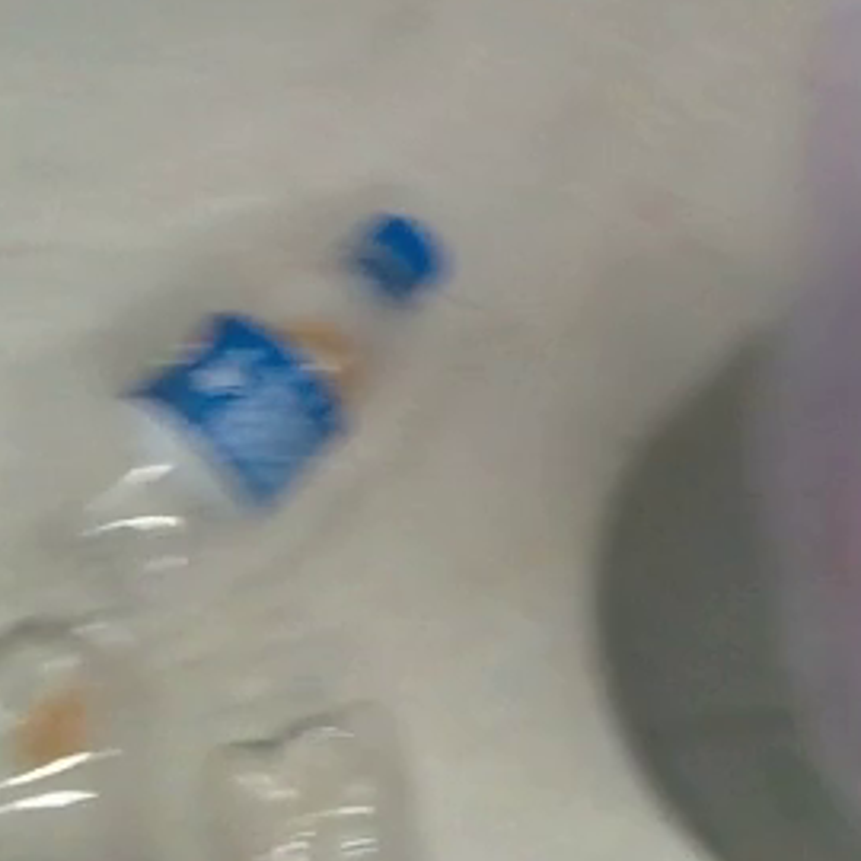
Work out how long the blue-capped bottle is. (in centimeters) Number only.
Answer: 15.3
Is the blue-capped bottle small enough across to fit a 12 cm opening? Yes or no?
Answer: Yes
